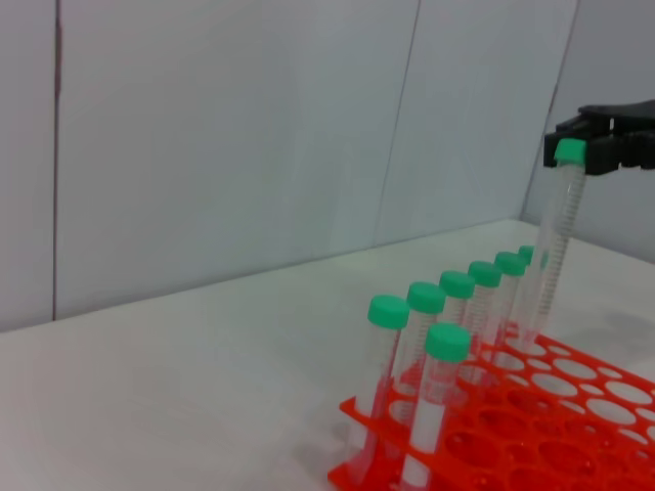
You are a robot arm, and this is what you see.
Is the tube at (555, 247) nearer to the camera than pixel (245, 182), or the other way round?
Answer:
The tube at (555, 247).
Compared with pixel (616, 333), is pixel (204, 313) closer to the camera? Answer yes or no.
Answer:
Yes.
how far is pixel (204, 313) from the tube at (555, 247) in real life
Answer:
28.4 cm.
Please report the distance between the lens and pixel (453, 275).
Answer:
37.4 cm.
